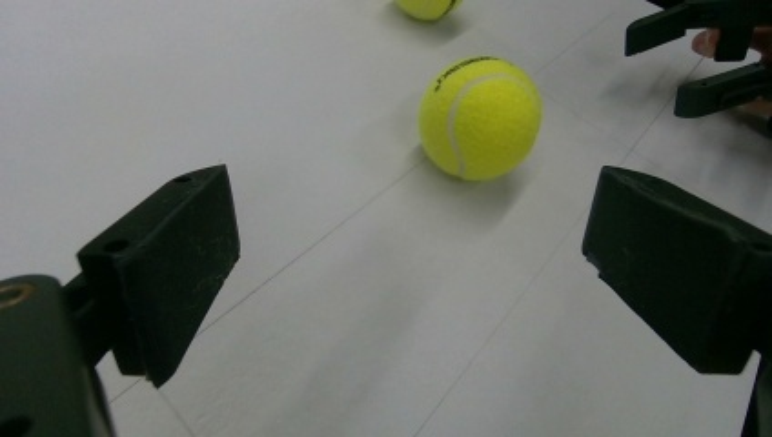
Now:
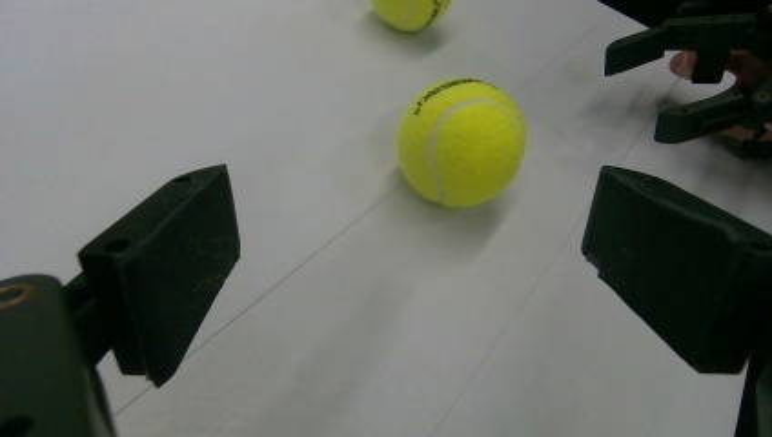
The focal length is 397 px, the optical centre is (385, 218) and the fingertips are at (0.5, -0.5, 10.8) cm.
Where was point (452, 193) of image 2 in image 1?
[471, 165]
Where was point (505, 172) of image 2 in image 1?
[522, 143]
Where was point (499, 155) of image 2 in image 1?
[516, 127]
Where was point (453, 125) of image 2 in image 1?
[471, 99]
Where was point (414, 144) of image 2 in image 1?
[434, 119]
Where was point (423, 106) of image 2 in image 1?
[442, 83]
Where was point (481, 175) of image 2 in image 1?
[499, 146]
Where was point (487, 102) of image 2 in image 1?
[504, 77]
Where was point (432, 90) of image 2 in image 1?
[451, 68]
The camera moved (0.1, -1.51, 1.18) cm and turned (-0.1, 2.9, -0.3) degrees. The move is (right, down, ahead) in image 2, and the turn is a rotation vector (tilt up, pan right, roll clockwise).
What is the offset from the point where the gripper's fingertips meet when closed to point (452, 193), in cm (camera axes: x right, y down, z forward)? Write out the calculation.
Match in image 1: (471, 165)
Lens distortion: small
With the camera's turn undone = (471, 165) rotated by (0.1, -2.9, 0.3) degrees = (450, 165)
Shift in y = 165 - 193 = -28 px
Pixels from centre = 165 - 218 = -53 px
Depth = (focal length × move down - pixels from centre × move ahead) / shift = (397 × (-1.51) - (-53) × 1.18) / (-28) = (-599.47 - (-62.54)) / (-28) = -536.93 / (-28) = 19.2 cm
Right of the camera = (x - centre x) × depth / focal length = (452 - 385) × 19.2 / 397 = 3.2 cm
Down from the camera = (y - centre y) × depth / focal length = (193 - 218) × 19.2 / 397 = -1.2 cm
Offset = (right, down, depth) - fingertips = (3.2, -1.2, 19.2) - (0.5, -0.5, 10.8) = (2.7, -0.7, 8.4) cm
Between the fingers? no
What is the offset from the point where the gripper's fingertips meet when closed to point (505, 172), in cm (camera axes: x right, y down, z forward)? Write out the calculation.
Match in image 1: (522, 143)
Lens distortion: small
With the camera's turn undone = (522, 143) rotated by (0.1, -2.9, 0.3) degrees = (500, 144)
Shift in y = 144 - 172 = -28 px
Pixels from centre = 144 - 218 = -74 px
Depth = (focal length × move down - pixels from centre × move ahead) / shift = (397 × (-1.51) - (-74) × 1.18) / (-28) = (-599.47 - (-87.32)) / (-28) = -512.15 / (-28) = 18.3 cm
Right of the camera = (x - centre x) × depth / focal length = (505 - 385) × 18.3 / 397 = 5.5 cm
Down from the camera = (y - centre y) × depth / focal length = (172 - 218) × 18.3 / 397 = -2.1 cm
Offset = (right, down, depth) - fingertips = (5.5, -2.1, 18.3) - (0.5, -0.5, 10.8) = (5.0, -1.6, 7.5) cm
Between the fingers? no
